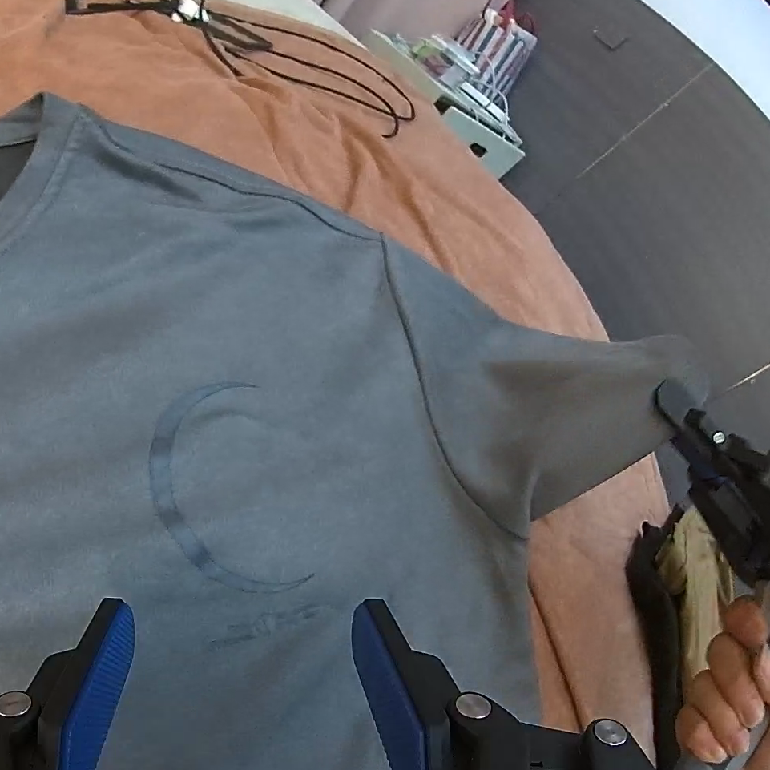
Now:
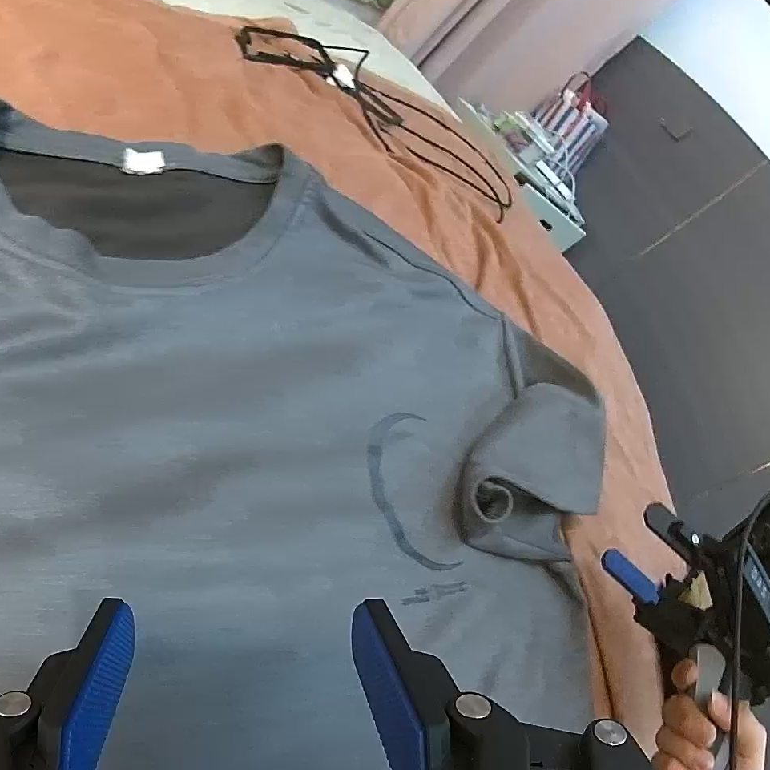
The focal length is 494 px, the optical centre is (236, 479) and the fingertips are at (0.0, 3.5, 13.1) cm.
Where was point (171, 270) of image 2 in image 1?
out of view
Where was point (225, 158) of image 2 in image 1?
out of view
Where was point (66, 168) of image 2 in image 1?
out of view
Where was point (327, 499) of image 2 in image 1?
[89, 521]
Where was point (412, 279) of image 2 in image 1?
[238, 209]
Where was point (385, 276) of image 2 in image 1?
[195, 213]
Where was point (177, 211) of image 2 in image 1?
out of view
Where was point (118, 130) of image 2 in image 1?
out of view
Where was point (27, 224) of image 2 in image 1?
out of view
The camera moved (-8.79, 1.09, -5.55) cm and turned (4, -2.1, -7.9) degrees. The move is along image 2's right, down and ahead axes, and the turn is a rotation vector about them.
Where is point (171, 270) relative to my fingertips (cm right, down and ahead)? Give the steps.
Match in image 1: out of view, so can't triangulate
Depth ≈ 21.5 cm
Right of the camera ≈ -3.0 cm
Down from the camera ≈ -9.8 cm
Offset = (right, down, depth) − fingertips = (-3.0, -9.8, 21.5) − (0.0, 3.5, 13.1) = (-3.0, -13.3, 8.4) cm
Is that point where the fingertips would close? no
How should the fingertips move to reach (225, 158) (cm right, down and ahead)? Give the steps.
Match in image 1: out of view, so can't triangulate
Depth ≈ 24.6 cm
Right of the camera ≈ -0.7 cm
Down from the camera ≈ -18.9 cm
Offset = (right, down, depth) − fingertips = (-0.7, -18.9, 24.6) − (0.0, 3.5, 13.1) = (-0.7, -22.4, 11.5) cm
Is that point where the fingertips would close? no
